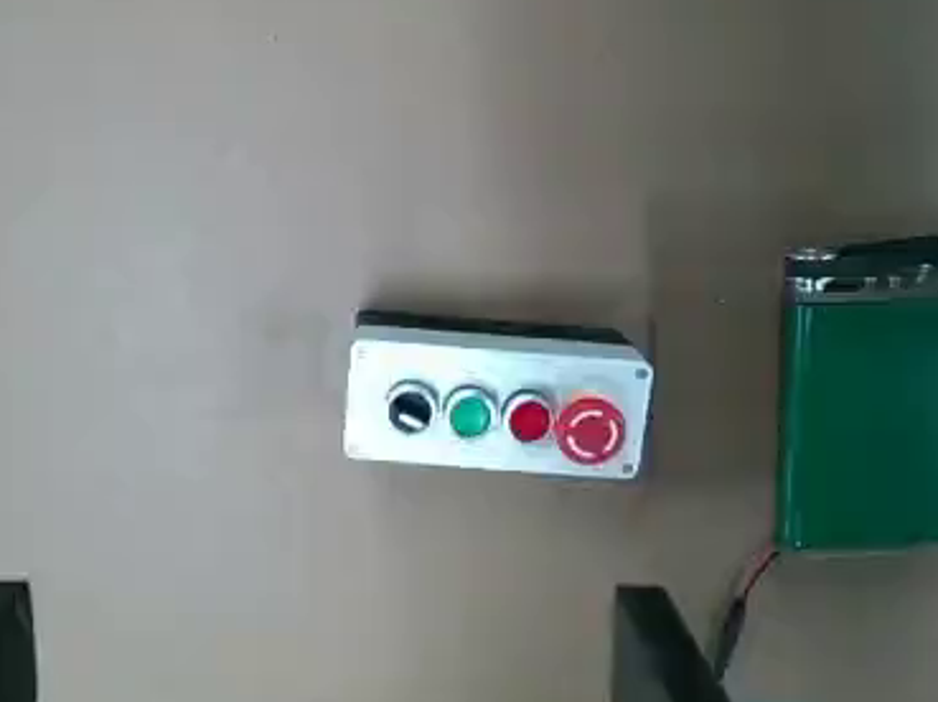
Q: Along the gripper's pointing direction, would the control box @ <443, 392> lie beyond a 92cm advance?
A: No.
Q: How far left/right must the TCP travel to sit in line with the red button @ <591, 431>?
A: Right 11.6cm.
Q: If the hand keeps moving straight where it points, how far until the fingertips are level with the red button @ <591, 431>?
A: 38.1cm.
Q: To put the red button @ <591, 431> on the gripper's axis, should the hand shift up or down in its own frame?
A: Down.
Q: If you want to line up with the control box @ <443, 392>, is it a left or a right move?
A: Right.
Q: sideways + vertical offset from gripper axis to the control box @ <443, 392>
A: Right 3.5cm; down 6.2cm.
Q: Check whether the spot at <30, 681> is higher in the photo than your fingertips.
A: No.
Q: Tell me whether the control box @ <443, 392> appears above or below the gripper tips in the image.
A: Above.
